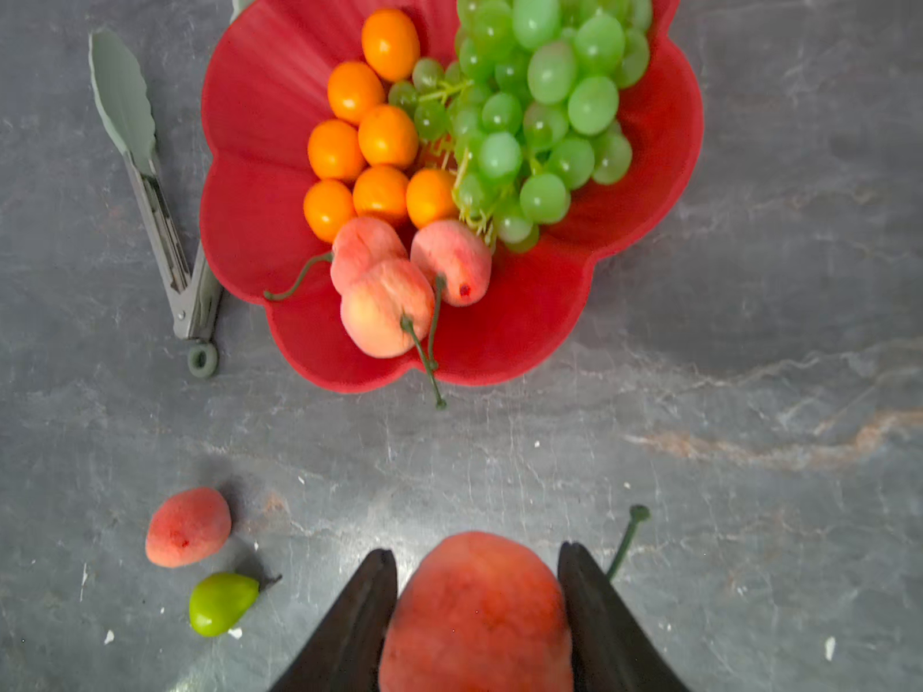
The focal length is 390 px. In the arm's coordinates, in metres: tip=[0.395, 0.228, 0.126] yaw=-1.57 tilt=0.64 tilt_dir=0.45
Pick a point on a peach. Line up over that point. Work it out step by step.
Peach: pixel (476, 612)
Where the gripper would land: (470, 566)
Error right in the image ≈ 0.008 m
Error up in the image ≈ 0.002 m
Image right, in the arm's axes = (cos(yaw), sin(yaw)) = (cos(-1.57), sin(-1.57)) = (0.001, -1.000)
Image up, in the arm's axes = (-sin(yaw), cos(yaw)) = (1.000, 0.001)
Move = error right × image right + error up × image up = 0.008 × (0.001, -1.000) + 0.002 × (1.000, 0.001) = (0.002, -0.008) m
Target = tip + move = (0.395, 0.228) + (0.002, -0.008) = (0.397, 0.220) m
Length of the move = √(0.002² + (-0.008)²) = 0.008 m
Lined up before moving (within 0.02 m)? 0.008 < 0.02, so yes
